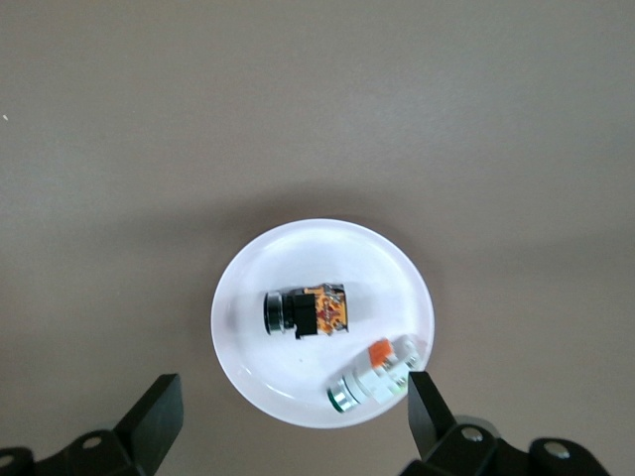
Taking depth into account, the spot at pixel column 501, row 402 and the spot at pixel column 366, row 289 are 16.4 cm apart.
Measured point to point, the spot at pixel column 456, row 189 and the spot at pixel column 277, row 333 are 19.4 cm apart.
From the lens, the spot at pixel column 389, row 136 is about 30.6 cm away.
